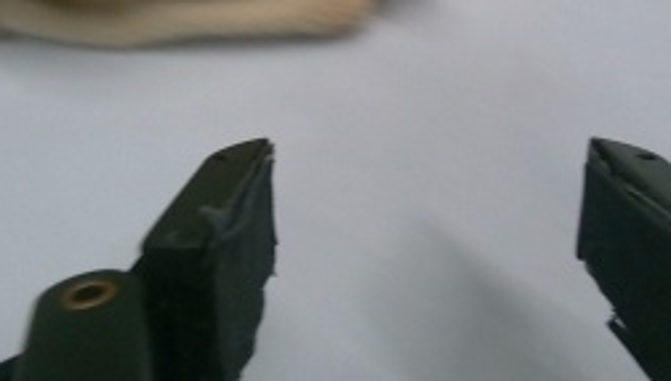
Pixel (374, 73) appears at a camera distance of 16.8 cm.
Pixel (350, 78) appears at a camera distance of 16.7 cm.
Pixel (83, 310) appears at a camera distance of 6.5 cm.
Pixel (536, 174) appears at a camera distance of 14.5 cm.
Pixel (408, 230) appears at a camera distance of 14.2 cm.
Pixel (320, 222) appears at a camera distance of 14.5 cm.
